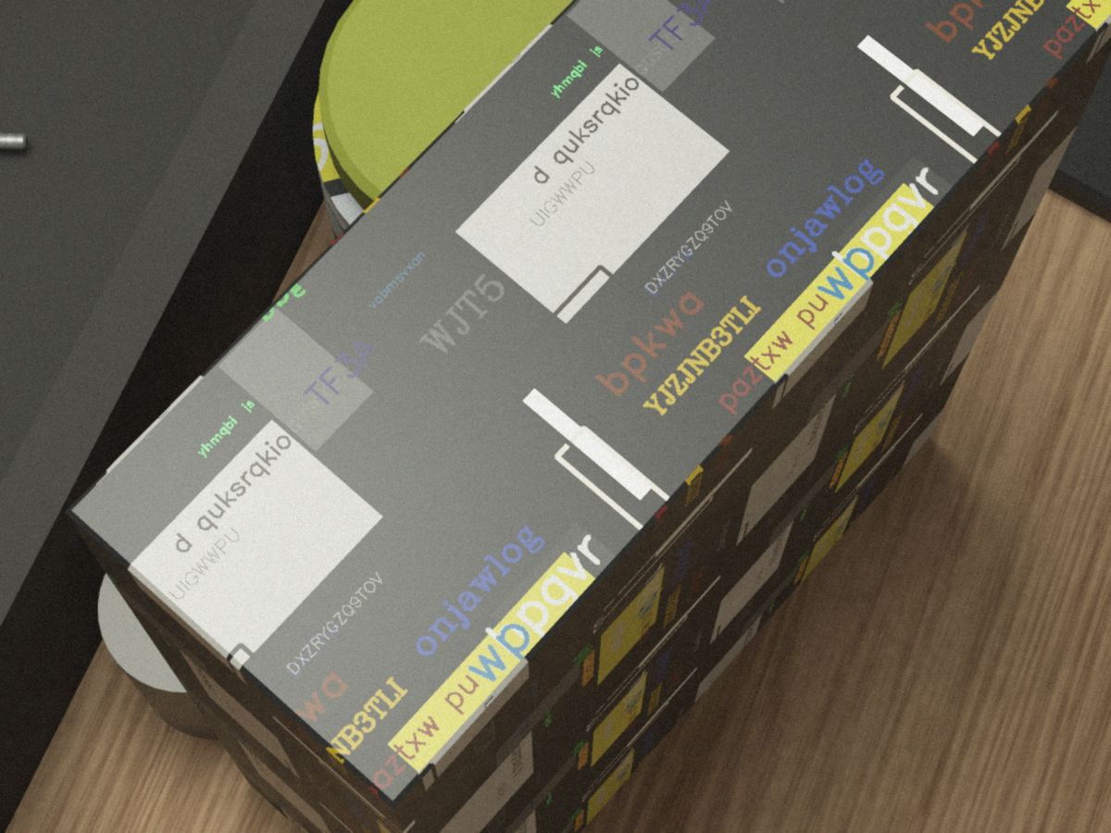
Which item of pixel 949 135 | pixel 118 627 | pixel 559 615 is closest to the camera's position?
pixel 559 615

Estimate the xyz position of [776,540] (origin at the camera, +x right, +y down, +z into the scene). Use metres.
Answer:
(0.043, 0.024, 0.475)

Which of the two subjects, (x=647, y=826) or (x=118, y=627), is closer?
(x=118, y=627)

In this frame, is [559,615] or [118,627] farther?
[118,627]

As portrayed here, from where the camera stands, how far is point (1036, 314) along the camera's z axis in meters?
0.59

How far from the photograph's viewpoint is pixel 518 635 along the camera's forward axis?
0.34 meters

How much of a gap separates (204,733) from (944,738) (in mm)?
169

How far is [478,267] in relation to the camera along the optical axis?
357 mm

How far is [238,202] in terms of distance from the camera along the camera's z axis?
1.748ft

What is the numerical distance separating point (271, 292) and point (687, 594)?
0.650 feet

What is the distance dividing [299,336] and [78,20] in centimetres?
28.8

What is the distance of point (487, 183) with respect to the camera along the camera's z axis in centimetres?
36.1

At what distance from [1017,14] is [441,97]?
0.16 meters

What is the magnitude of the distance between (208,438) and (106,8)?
294mm

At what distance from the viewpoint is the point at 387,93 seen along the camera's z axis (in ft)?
1.65

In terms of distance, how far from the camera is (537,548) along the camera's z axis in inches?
13.51

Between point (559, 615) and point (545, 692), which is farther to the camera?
point (545, 692)

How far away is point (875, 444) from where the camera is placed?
0.50m

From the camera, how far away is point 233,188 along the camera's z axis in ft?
1.72

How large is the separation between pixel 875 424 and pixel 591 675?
4.18 inches

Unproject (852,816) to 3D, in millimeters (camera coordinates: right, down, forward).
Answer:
(67, 91, 553)

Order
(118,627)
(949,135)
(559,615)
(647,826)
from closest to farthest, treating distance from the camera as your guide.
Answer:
(559,615)
(949,135)
(118,627)
(647,826)

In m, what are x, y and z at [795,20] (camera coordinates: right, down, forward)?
(0.036, -0.060, 0.370)
